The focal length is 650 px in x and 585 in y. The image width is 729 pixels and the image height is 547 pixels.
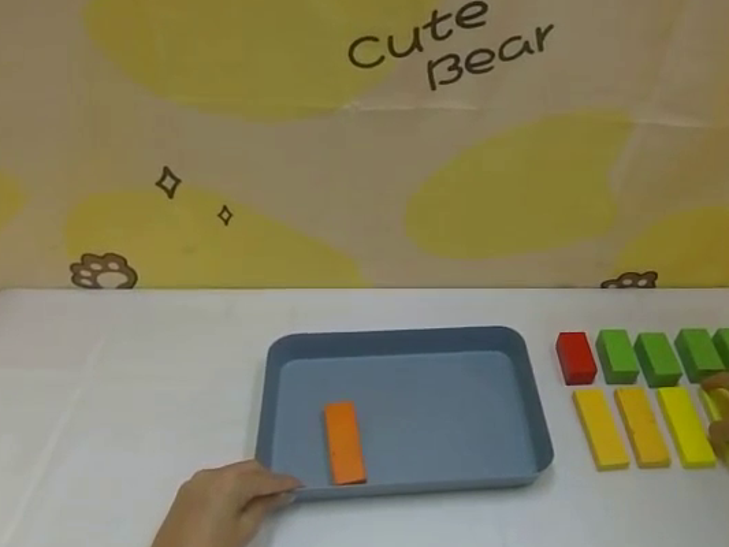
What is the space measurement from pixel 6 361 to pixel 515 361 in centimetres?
54.2

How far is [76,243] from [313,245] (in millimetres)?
262

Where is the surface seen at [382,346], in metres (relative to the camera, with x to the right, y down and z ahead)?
(0.021, 0.089, 0.715)

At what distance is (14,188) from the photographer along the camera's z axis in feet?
2.258

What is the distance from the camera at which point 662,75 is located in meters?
0.577

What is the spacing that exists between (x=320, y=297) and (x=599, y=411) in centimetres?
34.8

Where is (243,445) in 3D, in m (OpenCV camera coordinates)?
(-0.117, 0.186, 0.657)

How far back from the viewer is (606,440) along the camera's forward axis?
0.629 m

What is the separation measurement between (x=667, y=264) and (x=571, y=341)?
18.2 centimetres

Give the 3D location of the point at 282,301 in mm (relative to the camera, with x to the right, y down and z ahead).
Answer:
(-95, 36, 778)

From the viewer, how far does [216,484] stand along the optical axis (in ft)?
1.695

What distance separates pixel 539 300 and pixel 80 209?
1.768 ft

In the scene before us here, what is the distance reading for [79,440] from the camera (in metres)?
0.671

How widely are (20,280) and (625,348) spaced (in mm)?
692

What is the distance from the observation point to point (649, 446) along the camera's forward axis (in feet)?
2.039

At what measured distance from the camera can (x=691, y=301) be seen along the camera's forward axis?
76.9cm

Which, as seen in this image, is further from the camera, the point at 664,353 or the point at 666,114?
the point at 664,353

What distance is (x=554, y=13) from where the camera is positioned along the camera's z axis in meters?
0.541

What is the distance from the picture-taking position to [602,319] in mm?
733
